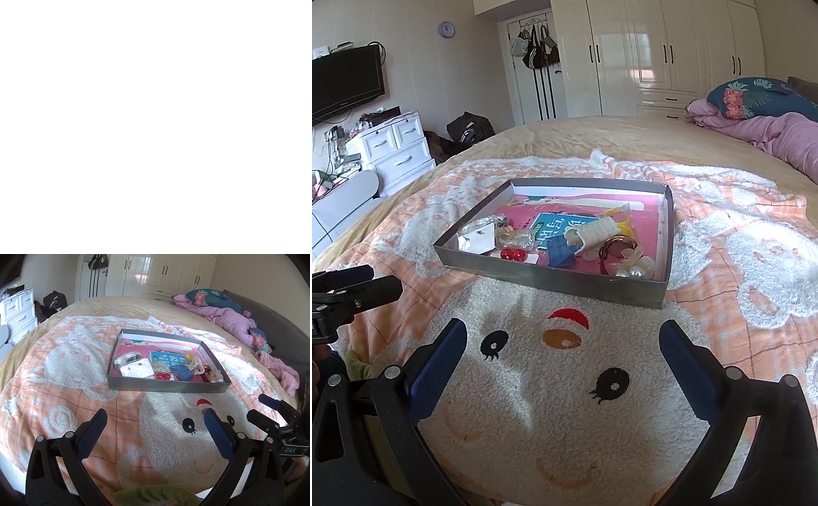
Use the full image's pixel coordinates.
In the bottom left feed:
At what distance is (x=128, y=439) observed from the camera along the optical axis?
0.16m

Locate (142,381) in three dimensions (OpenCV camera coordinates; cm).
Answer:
(-2.3, 0.8, 22.5)

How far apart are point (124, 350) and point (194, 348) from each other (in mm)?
261

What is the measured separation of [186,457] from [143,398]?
0.448 feet

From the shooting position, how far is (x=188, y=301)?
50.30 inches

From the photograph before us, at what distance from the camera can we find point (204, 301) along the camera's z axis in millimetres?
1075

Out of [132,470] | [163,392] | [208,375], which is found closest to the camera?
[132,470]

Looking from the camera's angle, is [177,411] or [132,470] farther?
[177,411]

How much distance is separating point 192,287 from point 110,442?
10.142 feet

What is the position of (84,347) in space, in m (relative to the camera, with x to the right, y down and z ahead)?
(-0.212, -0.092, 0.307)

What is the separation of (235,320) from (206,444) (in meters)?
1.20

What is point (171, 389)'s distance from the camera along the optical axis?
25.1 cm

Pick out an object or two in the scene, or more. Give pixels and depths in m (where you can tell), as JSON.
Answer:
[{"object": "green cloth", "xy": [155, 496]}, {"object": "shallow grey box", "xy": [166, 387], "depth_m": 0.243}, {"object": "blue block", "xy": [184, 372], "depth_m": 0.280}, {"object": "white card", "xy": [135, 370], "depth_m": 0.244}]

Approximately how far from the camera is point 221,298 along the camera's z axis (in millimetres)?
1002

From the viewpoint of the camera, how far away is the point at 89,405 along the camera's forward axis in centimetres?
18.7

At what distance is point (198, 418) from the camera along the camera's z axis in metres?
0.22

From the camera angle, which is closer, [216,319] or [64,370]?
[64,370]

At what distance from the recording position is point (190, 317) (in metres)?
0.97
